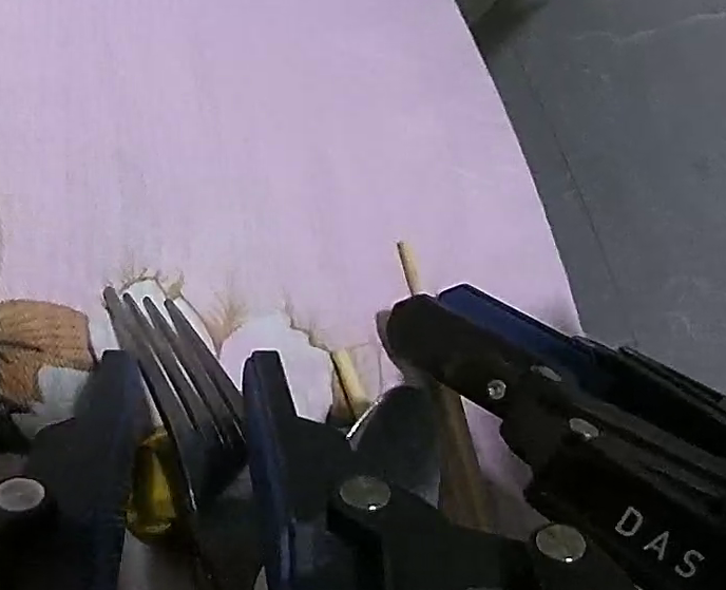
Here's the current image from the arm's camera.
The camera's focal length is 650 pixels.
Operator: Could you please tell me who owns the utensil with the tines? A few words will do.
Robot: Sorry, I can't tell from the photo.
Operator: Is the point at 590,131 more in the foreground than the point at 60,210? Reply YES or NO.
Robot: NO
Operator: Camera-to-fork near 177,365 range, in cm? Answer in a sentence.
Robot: In camera coordinates, the fork near 177,365 has a depth of 13.2 cm.
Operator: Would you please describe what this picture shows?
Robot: Dark gripper jaws with blue edges, a metal fork and some thin wooden sticks are seen close up over a pale pinkish surface with a printed pattern, with a grey surface beyond it.
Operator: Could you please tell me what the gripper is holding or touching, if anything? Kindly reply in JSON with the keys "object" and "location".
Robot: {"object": "metal fork", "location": "between the two jaws on the left"}
